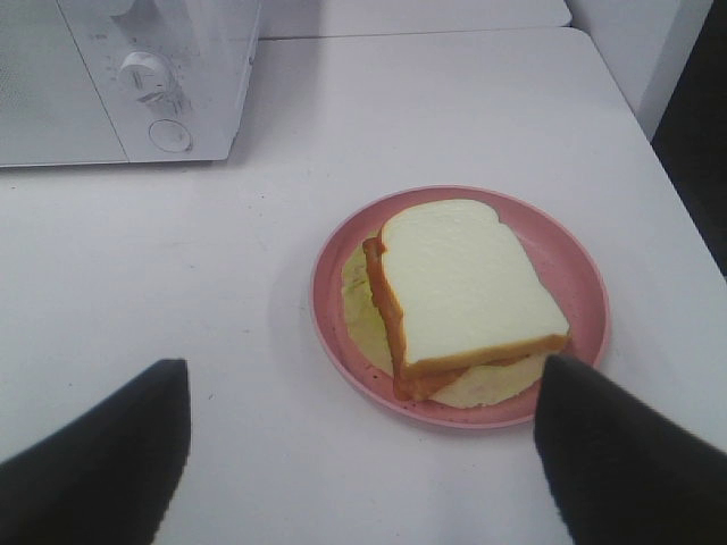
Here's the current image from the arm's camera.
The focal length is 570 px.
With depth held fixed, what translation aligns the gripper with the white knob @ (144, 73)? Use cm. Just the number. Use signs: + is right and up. -16, 4
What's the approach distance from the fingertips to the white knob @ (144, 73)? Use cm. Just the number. 36
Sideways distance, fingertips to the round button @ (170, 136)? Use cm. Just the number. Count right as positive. -16
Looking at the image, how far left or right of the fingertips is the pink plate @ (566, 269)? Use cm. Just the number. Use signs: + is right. 16
